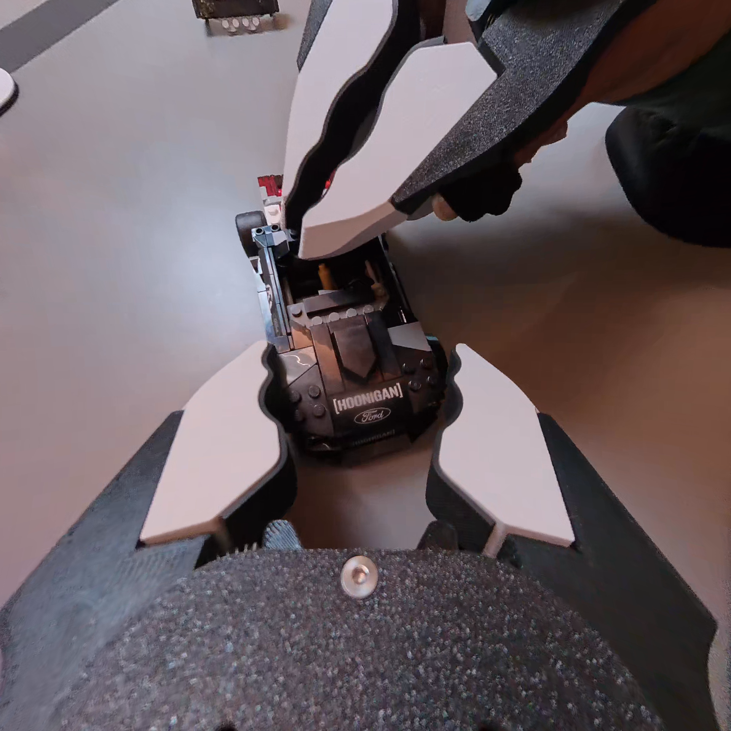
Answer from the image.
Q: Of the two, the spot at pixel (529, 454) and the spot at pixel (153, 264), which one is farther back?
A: In this photo, of the spot at pixel (529, 454) and the spot at pixel (153, 264), the more distant one is the spot at pixel (153, 264).
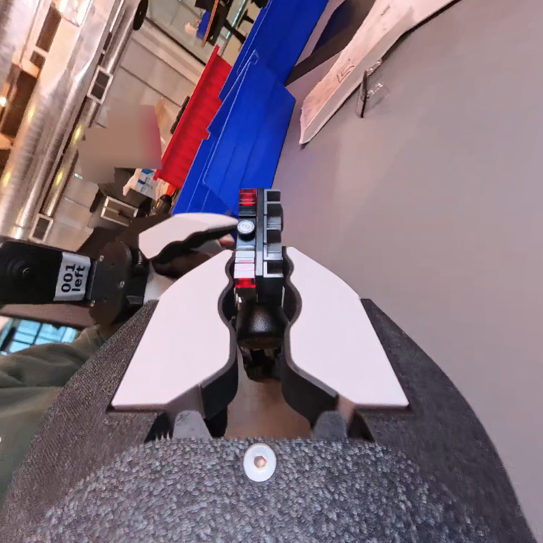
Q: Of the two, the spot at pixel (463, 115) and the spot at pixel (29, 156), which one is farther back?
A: In this photo, of the spot at pixel (463, 115) and the spot at pixel (29, 156), the more distant one is the spot at pixel (29, 156).
